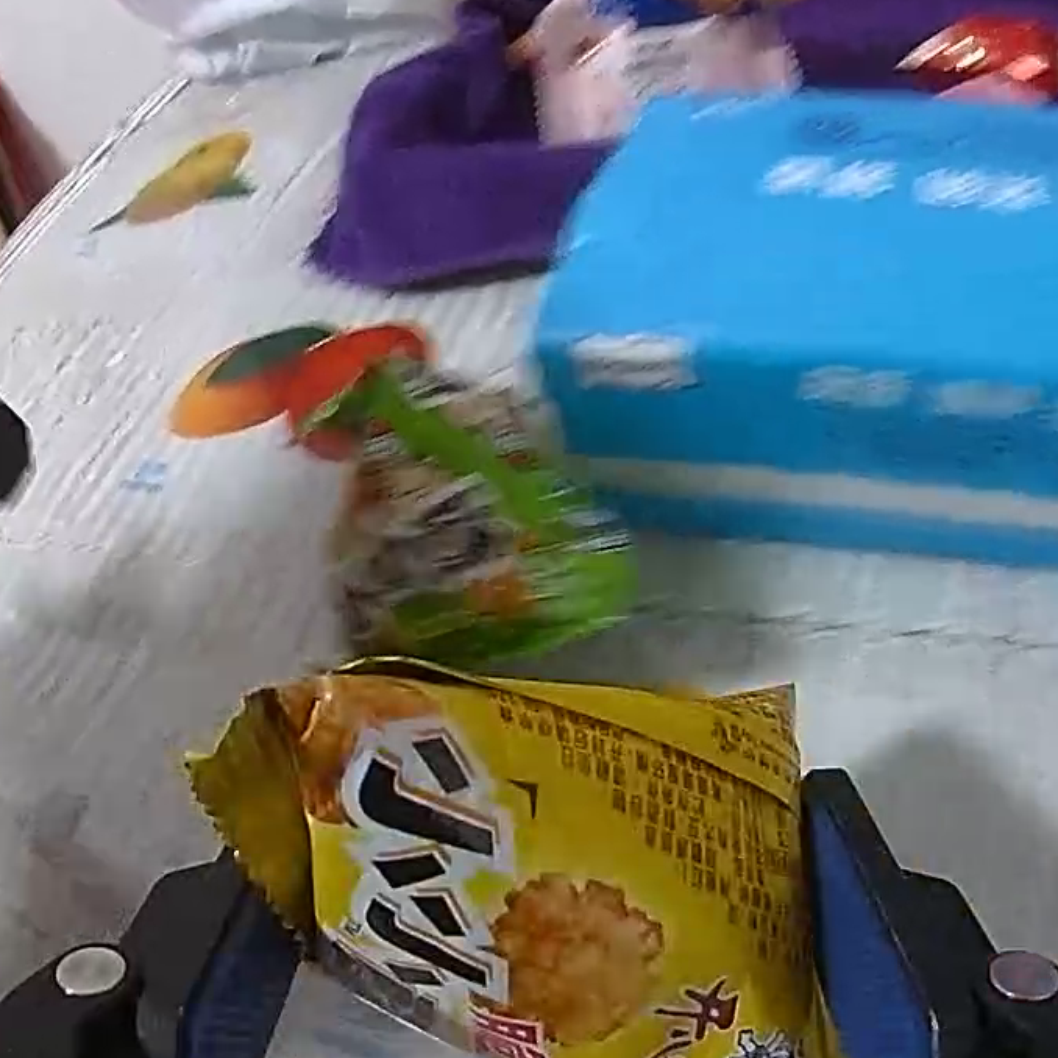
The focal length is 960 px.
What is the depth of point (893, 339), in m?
0.142
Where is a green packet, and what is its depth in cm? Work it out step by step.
Position in the image: (473, 554)
Endpoints: (333, 532), (582, 488)
Size in the image = sqrt((582 - 333)^2 + (532 - 488)^2) = 253 px
True size ≈ 4.6 cm
Distance = focal length * true size / size in the image = 960 * 4.6 / 253 = 17.5 cm
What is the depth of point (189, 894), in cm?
8.4
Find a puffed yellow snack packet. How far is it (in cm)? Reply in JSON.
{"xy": [559, 879], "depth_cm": 8.8}
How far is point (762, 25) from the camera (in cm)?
25.3
